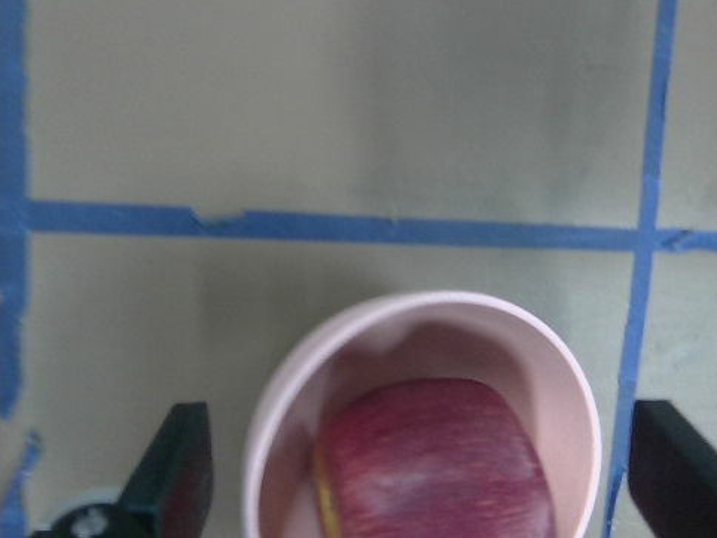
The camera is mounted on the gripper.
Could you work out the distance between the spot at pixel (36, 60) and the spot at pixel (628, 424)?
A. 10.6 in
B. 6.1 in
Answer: A.
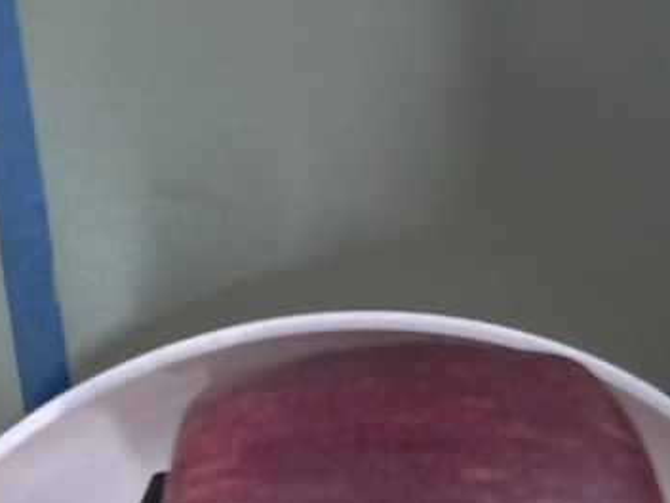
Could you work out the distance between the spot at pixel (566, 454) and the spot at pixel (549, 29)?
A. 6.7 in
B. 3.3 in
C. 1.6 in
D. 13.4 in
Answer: B.
